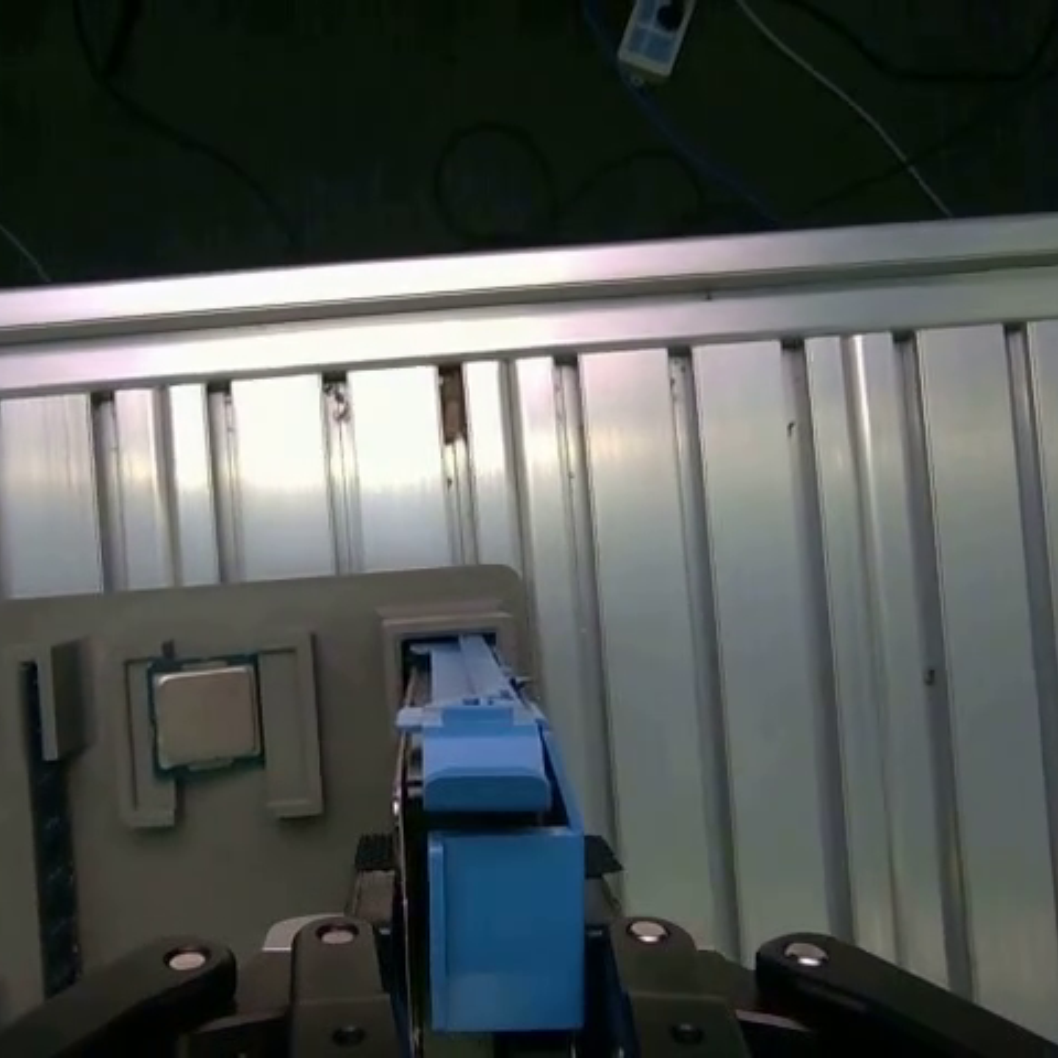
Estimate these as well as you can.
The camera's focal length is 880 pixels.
Operator: Can the hand, opened 2.2 inches, get around the square silver processor chip at pixel (208, 706)? Yes or no?
Robot: Yes
